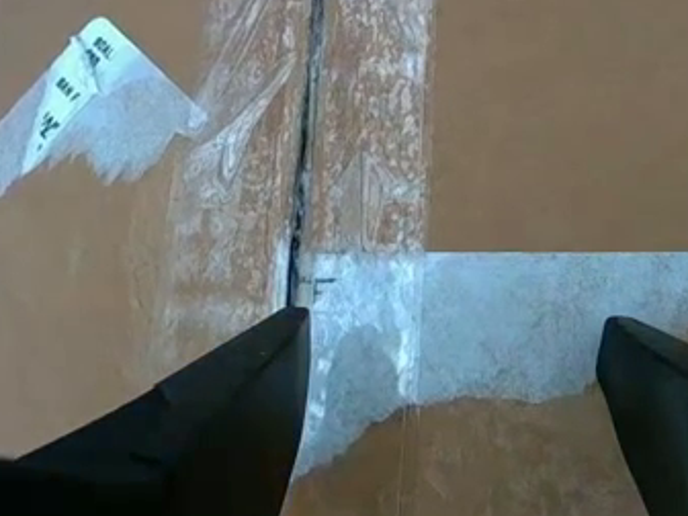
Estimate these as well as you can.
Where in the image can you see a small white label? (76, 105)
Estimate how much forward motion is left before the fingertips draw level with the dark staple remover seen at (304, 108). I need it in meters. not visible
